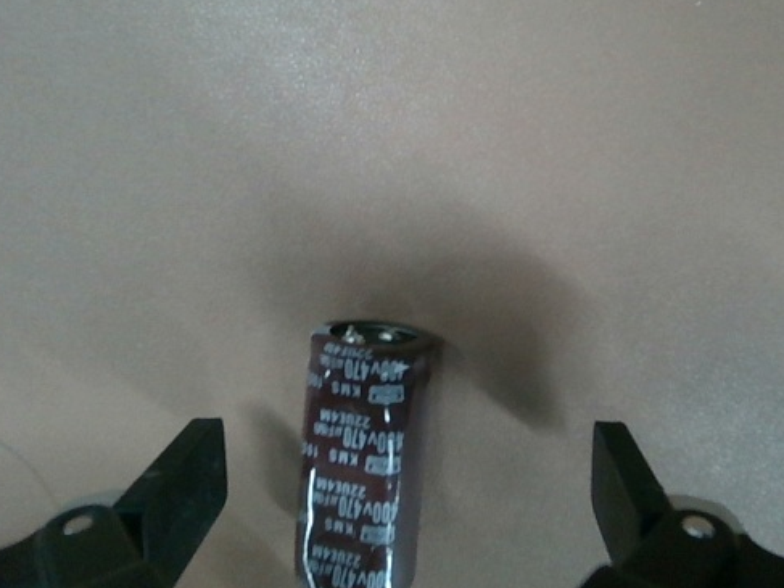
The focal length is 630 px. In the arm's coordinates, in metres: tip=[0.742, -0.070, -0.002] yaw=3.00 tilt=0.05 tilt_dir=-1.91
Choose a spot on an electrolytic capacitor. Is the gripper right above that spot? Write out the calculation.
Electrolytic capacitor: at (359, 455)
Going straight down, the gripper lands at: (408, 455)
Gap right in the picture ~ -0.009 m
Gap up in the picture ~ 0.010 m
Picture right, in the arm's axes = (cos(yaw), sin(yaw)) = (cos(3.00), sin(3.00)) = (-0.990, 0.141)
Picture up, in the arm's axes = (-sin(yaw), cos(yaw)) = (-0.141, -0.990)
Move = gap right * picture right + gap up * picture up = -0.009 * (-0.990, 0.141) + 0.010 * (-0.141, -0.990) = (0.007, -0.011) m
Target = tip + move = (0.742, -0.070) + (0.007, -0.011) = (0.749, -0.081) m
Distance to move = sqrt(0.007**2 + (-0.011)**2) = 0.013 m
Lined up (within 0.02 m)? 0.013 < 0.02, so yes
